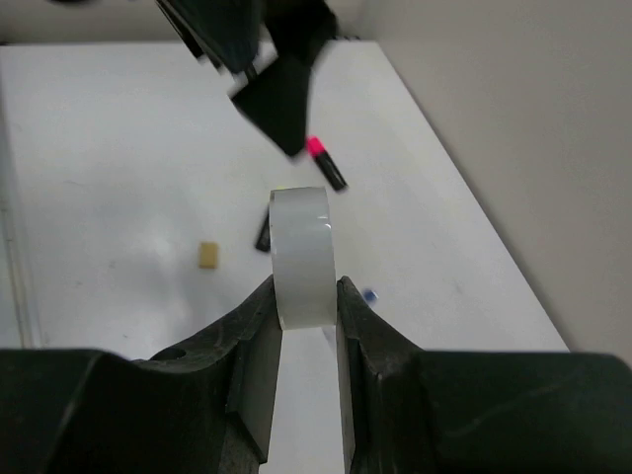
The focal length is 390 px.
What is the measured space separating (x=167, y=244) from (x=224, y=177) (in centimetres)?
13.6

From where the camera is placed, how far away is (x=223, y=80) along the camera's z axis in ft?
2.21

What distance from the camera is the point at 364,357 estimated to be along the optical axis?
0.07 metres

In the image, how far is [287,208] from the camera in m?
0.13

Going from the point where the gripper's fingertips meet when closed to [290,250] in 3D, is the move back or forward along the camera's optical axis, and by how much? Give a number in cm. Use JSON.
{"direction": "back", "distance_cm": 2.0}

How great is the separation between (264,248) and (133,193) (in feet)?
0.63

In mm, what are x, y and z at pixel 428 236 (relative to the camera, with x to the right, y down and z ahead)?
(173, 4, 650)

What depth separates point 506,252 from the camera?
2.250ft

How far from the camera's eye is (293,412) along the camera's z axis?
459mm

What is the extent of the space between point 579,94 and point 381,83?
0.38m

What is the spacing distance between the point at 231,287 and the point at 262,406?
0.42 m

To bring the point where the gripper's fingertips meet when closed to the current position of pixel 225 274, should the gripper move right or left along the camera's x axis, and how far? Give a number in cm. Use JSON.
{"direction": "left", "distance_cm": 12.5}

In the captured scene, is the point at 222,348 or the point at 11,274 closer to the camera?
the point at 222,348

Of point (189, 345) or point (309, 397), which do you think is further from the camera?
point (309, 397)

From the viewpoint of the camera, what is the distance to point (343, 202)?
0.63 metres

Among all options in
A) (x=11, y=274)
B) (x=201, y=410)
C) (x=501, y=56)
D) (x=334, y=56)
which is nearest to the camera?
(x=201, y=410)

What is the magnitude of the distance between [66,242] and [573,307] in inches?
28.99

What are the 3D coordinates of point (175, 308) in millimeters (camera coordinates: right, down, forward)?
(-183, 91, 473)

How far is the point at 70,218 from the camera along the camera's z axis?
0.48m

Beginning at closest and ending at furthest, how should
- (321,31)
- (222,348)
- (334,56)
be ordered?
(222,348)
(321,31)
(334,56)

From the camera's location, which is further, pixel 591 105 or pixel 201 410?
pixel 591 105

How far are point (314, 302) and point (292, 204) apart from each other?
3.4 centimetres

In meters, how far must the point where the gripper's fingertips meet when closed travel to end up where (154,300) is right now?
0.38

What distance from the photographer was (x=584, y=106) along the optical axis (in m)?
0.53

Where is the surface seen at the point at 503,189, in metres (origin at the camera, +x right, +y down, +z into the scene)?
(0.316, -0.080, 0.684)

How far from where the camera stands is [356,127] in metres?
0.72

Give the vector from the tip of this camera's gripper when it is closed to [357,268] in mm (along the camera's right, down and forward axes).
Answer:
(55, 31, 430)
